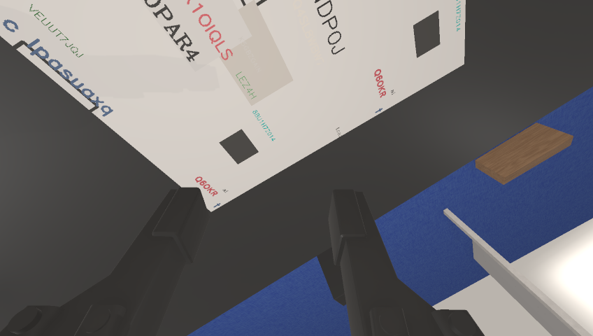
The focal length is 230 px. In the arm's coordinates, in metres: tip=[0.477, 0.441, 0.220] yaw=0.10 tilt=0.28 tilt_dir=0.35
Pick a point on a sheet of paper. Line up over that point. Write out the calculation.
Sheet of paper: at (236, 74)
Going straight down, the gripper lands at: (241, 98)
Error right in the image ≈ -0.001 m
Error up in the image ≈ 0.019 m
Image right, in the arm's axes = (cos(yaw), sin(yaw)) = (cos(0.10), sin(0.10)) = (0.995, 0.100)
Image up, in the arm's axes = (-sin(yaw), cos(yaw)) = (-0.100, 0.995)
Move = error right × image right + error up × image up = -0.001 × (0.995, 0.100) + 0.019 × (-0.100, 0.995) = (-0.003, 0.019) m
New position = tip + move = (0.477, 0.441) + (-0.003, 0.019) = (0.474, 0.460) m
Distance to move = √((-0.003)² + 0.019²) = 0.019 m
Lined up before the move (within 0.02 m)? 0.019 < 0.02, so yes
